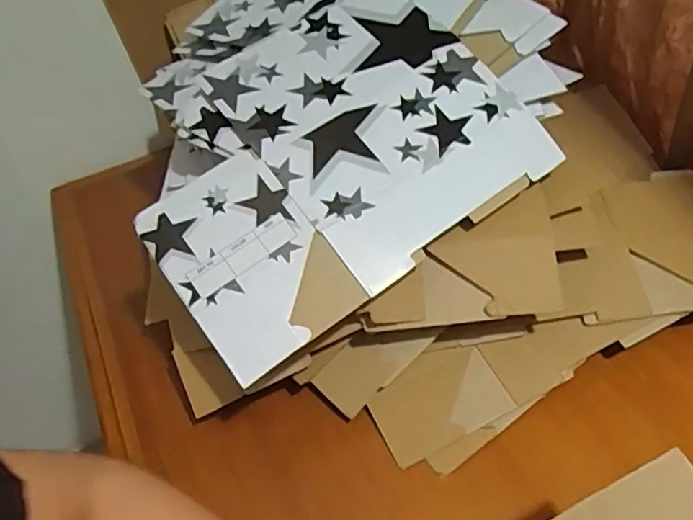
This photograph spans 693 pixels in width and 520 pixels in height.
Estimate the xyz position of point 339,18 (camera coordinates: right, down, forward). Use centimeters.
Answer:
(-0.8, -28.5, 67.0)

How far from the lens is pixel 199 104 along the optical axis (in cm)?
62.7

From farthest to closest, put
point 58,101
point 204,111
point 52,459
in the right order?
point 58,101 → point 204,111 → point 52,459

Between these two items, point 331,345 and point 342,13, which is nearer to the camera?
point 331,345

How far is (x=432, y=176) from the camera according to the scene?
1.916ft

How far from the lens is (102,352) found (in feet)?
2.283

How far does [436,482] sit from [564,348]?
195mm

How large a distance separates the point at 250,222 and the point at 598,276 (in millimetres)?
376

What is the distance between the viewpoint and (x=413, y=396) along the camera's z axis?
598 mm

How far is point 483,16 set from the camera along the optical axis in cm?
69.4

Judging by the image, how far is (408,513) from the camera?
53.9cm

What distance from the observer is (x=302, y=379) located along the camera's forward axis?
23.71 inches

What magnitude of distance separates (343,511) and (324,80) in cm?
44.8

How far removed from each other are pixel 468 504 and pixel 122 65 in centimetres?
76.1

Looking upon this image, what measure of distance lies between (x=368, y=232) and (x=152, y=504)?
0.312 meters

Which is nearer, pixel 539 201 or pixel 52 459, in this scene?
pixel 52 459

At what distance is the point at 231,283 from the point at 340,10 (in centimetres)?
36.4

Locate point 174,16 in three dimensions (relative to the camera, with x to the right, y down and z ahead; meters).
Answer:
(-0.252, -0.358, 0.834)

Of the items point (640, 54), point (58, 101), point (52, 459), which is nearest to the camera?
point (52, 459)

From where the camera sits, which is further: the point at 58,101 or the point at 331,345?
the point at 58,101

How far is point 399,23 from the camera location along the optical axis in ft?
2.210

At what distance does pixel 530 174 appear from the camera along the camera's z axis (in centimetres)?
59.6

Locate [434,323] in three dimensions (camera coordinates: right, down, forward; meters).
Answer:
(0.089, 0.065, 0.576)
